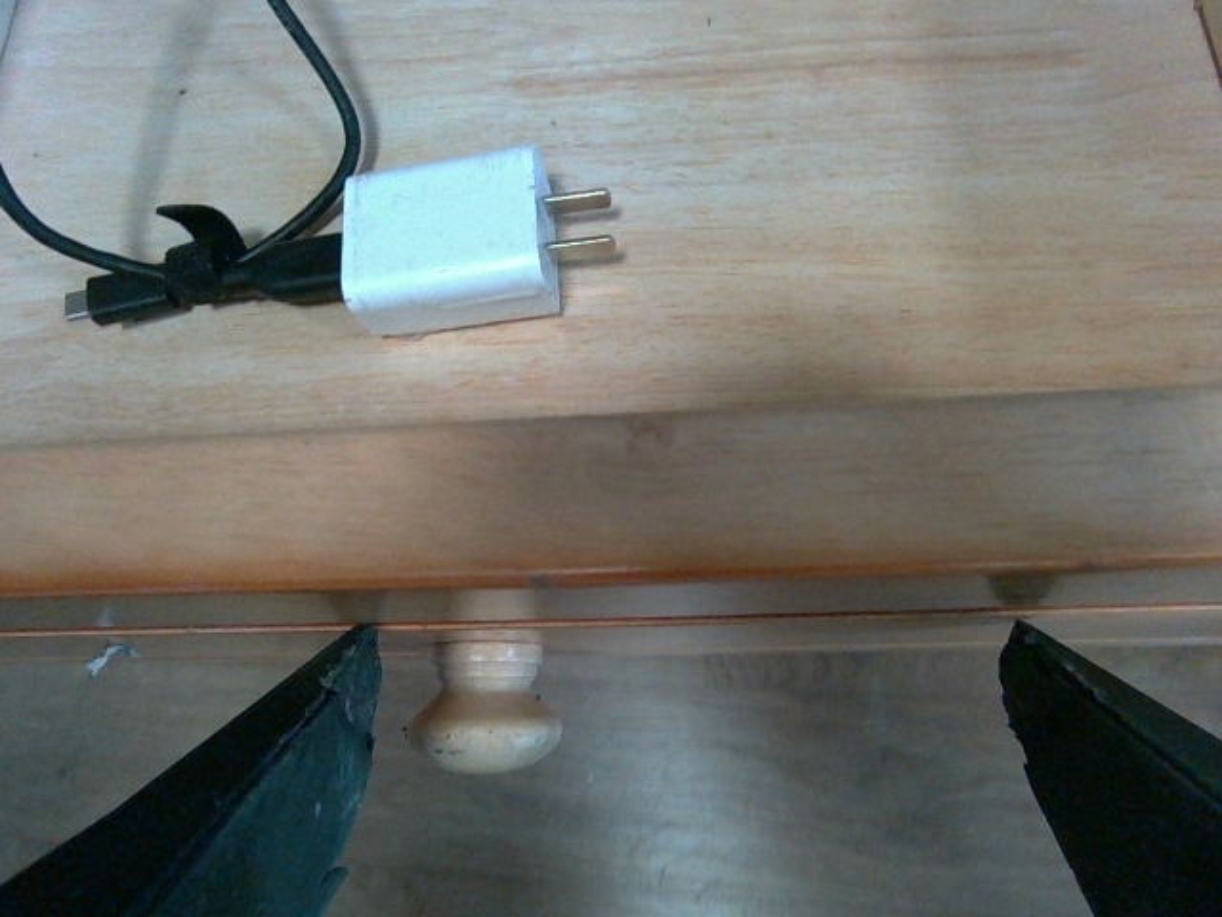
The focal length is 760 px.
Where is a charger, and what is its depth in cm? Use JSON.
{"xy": [447, 243], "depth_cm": 14.5}
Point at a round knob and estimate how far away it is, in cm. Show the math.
Position in the image: (485, 709)
Endpoints: (421, 709), (543, 703)
Apparent size = √((543 - 421)² + (709 - 703)²) = 122 px
Actual size ≈ 1.6 cm
Depth = focal length × actual size / apparent size = 760 × 1.6 / 122 = 10.0 cm
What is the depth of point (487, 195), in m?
0.147
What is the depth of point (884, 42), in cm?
18.1
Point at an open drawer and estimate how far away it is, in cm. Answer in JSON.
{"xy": [860, 153], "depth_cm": 17.2}
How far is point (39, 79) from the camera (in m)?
0.209
